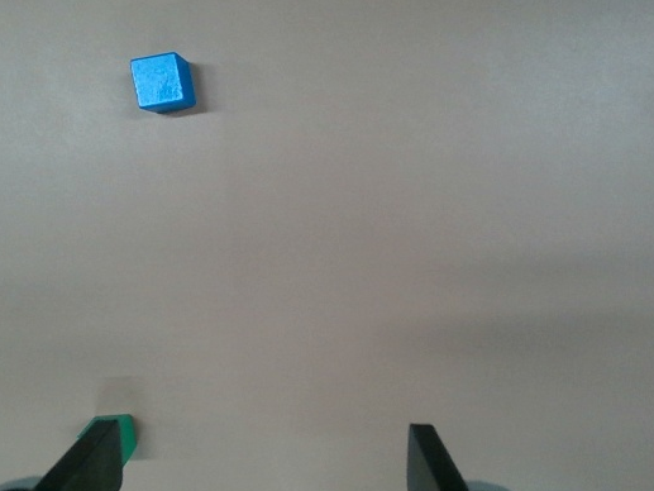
(1) What distance is there between the surface at (530, 214) and the surface at (181, 261)? Answer in a sentence.
Solution: The straight-line distance between the surface at (530, 214) and the surface at (181, 261) is 410 mm.
(2) What distance is there between the surface at (204, 423) and the surface at (435, 404)? Answer in a sentence.
Solution: The straight-line distance between the surface at (204, 423) and the surface at (435, 404) is 295 mm.
(3) What distance is there between the surface at (630, 306) and the surface at (602, 481)? Answer in a sentence.
Solution: The straight-line distance between the surface at (630, 306) and the surface at (602, 481) is 235 mm.
(4) How much distance separates the camera from the surface at (500, 358)? Answer in a sentence.
Solution: Along the camera's viewing axis, the surface at (500, 358) is 604 mm out.
(5) Let me know the depth of the surface at (435, 404). Answer in a sentence.
Solution: The surface at (435, 404) sits 614 mm from the camera.
(6) What distance separates the surface at (181, 261) from the camera? Answer in a sentence.
Solution: The camera's distance to the surface at (181, 261) comes out to 576 mm.
(7) what depth is the surface at (530, 214) at
Answer in a sentence.
Solution: From where the picture was taken, the surface at (530, 214) is about 572 mm away.
(8) Please report the distance between the lens and the surface at (204, 423). Answer in a sentence.
Solution: Relative to the camera, the surface at (204, 423) sits at a depth of 615 mm.
